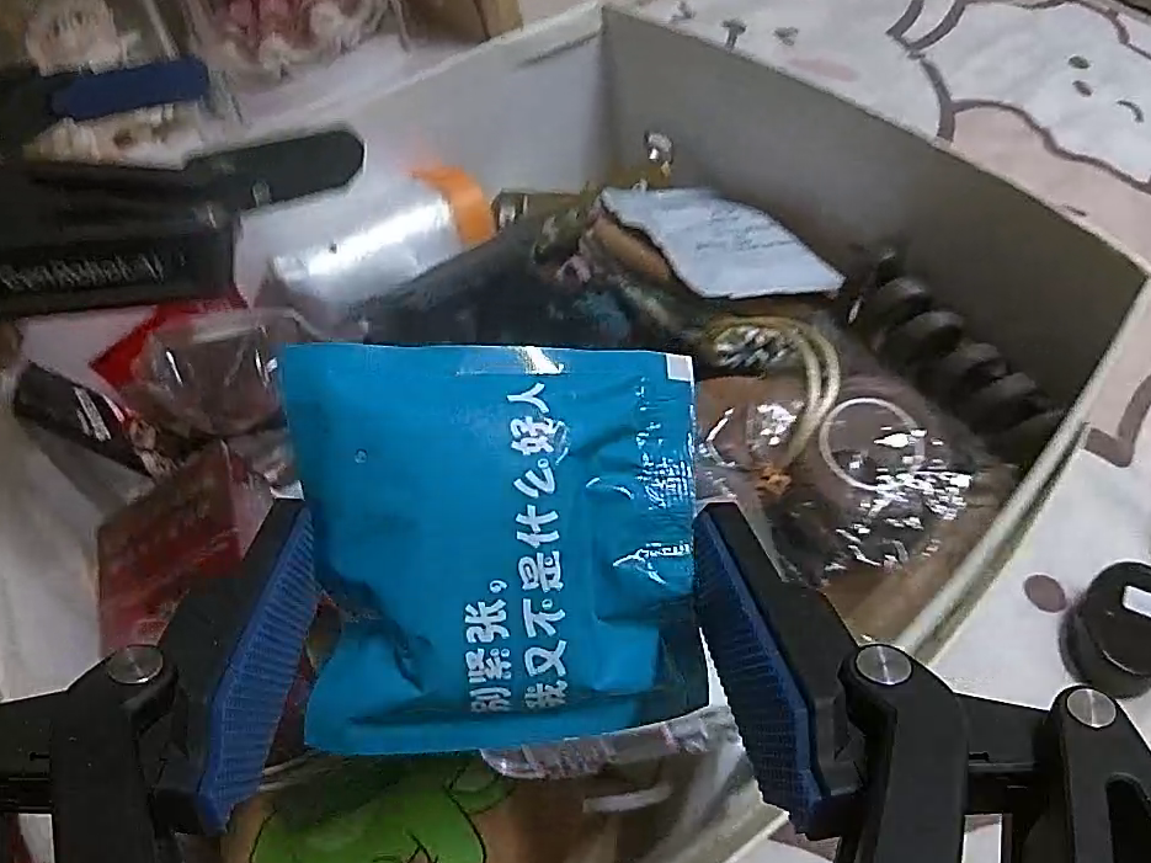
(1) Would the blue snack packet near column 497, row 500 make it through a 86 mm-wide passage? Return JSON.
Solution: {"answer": true}
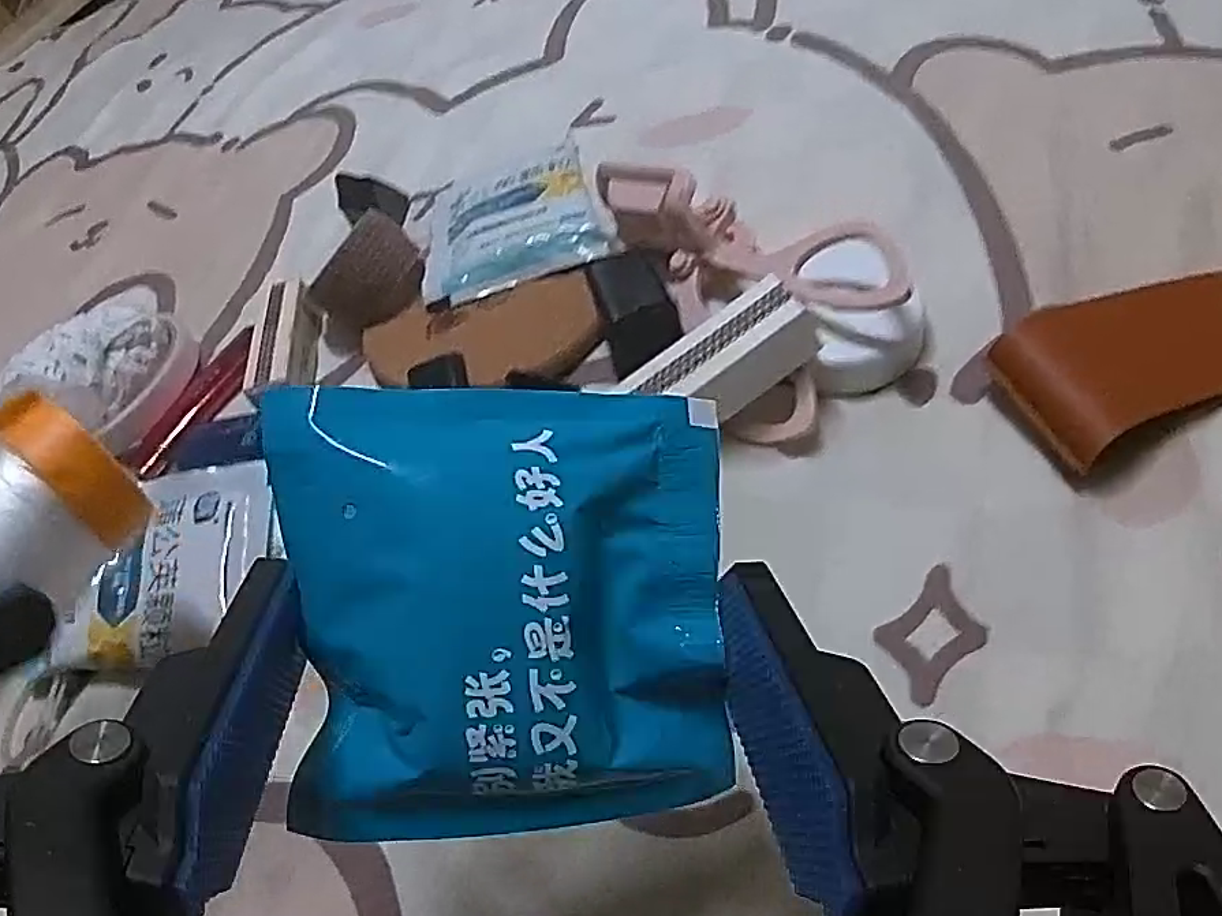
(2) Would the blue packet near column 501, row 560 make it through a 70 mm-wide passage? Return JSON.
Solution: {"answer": true}
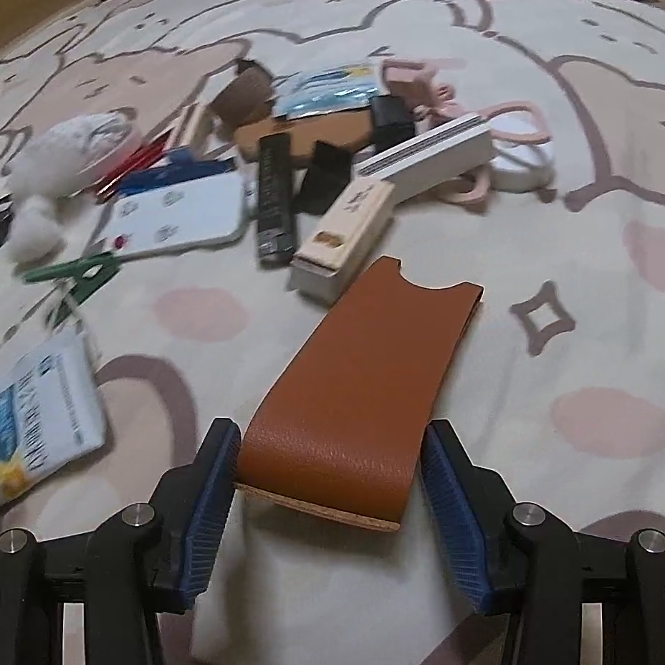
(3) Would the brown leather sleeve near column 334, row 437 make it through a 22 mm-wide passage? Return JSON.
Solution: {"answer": false}
